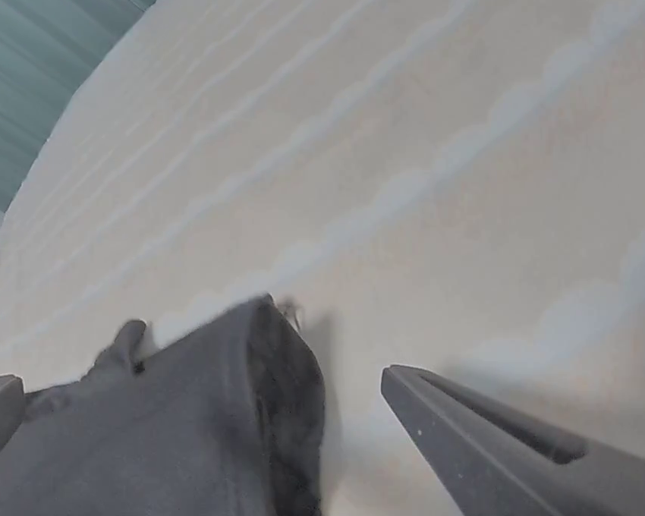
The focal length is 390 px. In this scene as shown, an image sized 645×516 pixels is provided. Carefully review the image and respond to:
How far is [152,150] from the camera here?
34.7 centimetres

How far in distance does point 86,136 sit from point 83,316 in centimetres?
47.1

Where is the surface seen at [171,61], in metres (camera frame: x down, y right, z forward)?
(-0.270, -0.197, 0.468)

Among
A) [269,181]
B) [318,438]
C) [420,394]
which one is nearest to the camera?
[420,394]

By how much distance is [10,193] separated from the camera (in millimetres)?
1785

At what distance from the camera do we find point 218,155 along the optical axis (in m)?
0.27

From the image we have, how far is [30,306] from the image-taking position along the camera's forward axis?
14.08 inches

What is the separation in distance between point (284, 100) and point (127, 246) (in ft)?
0.55

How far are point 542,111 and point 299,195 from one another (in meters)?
0.12

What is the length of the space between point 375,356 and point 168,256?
6.27 inches

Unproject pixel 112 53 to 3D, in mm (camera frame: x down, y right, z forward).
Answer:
(-655, -648, 1023)

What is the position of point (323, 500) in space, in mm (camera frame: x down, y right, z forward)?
(80, 5, 127)

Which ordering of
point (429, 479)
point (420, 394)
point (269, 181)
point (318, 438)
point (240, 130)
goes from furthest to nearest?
point (240, 130)
point (269, 181)
point (318, 438)
point (429, 479)
point (420, 394)

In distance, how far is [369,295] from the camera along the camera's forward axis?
154 mm

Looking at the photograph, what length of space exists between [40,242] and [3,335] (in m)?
0.14

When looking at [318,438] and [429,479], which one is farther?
[318,438]

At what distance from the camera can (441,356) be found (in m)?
0.13

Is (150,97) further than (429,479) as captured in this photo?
Yes

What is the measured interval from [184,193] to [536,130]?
221mm

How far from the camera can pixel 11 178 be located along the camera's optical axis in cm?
171.5

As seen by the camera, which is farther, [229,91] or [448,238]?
[229,91]

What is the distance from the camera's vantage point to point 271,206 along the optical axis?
20.8cm

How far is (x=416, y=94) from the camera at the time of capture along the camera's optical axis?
0.595 feet
